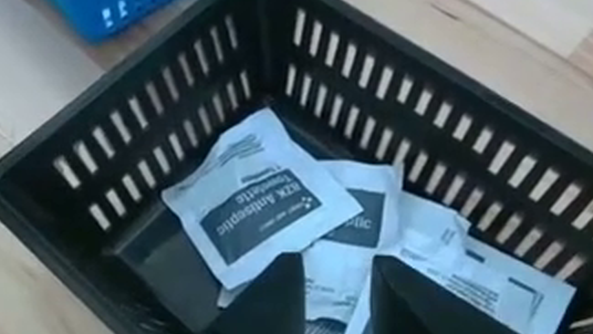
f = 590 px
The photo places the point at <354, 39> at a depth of 181 mm.
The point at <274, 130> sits 213 mm from the camera.
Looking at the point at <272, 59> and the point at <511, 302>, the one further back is the point at <272, 59>.
